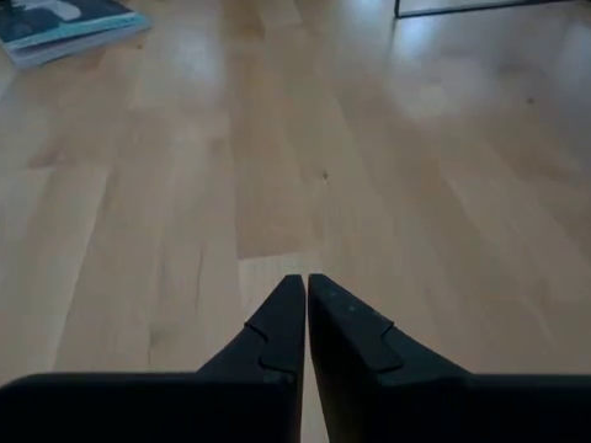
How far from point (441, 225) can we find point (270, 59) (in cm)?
24.3

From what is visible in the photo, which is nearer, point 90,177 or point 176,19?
point 90,177

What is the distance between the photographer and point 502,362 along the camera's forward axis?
173mm

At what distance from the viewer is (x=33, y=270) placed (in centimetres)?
21.3

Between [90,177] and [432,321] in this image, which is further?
[90,177]

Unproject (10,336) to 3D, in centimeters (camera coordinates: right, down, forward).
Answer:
(-14.0, 5.6, 18.4)

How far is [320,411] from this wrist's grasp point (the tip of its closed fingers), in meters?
0.08

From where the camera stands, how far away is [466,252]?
0.21 m

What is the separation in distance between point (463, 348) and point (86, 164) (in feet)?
0.86

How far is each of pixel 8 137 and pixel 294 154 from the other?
23.6 centimetres

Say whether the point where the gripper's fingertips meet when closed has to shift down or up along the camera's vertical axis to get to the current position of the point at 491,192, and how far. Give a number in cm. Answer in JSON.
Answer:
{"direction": "up", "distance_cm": 3.6}

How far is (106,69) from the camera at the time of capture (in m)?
0.38

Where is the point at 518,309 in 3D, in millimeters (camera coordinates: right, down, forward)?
(103, 41, 190)

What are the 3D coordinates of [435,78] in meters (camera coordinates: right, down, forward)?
(0.117, -0.121, 0.343)

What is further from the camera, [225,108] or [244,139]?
[225,108]

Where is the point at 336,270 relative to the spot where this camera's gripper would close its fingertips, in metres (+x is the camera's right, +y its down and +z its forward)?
(0.018, 0.006, 0.099)

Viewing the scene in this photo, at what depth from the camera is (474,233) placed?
0.22 metres

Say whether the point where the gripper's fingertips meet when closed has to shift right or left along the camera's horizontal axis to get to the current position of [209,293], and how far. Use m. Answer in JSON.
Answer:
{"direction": "left", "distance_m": 0.046}

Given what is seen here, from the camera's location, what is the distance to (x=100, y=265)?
0.21 meters

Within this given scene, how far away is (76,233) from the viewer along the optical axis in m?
0.23

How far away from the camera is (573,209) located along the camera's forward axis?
23.3cm

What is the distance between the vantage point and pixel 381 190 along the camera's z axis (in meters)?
0.25

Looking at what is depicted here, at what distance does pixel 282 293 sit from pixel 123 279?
146mm

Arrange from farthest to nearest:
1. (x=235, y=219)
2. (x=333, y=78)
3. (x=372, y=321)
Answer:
1. (x=333, y=78)
2. (x=235, y=219)
3. (x=372, y=321)

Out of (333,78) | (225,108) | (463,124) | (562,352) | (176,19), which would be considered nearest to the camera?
(562,352)

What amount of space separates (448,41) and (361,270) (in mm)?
292

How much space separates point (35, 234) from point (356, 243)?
192 mm
